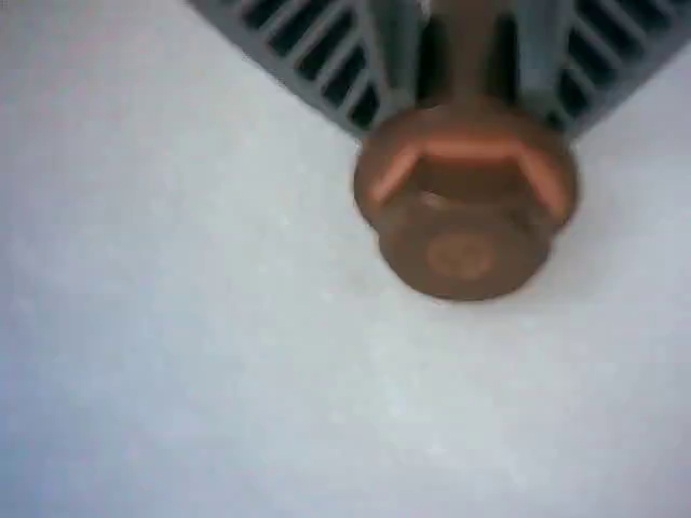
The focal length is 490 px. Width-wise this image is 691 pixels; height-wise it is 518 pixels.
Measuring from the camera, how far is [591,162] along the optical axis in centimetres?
13.5

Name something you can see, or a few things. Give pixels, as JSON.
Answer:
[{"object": "bolt", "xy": [464, 216]}]

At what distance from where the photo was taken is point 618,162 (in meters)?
0.14

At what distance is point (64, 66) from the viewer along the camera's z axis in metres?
0.12

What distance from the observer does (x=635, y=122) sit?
0.431 ft
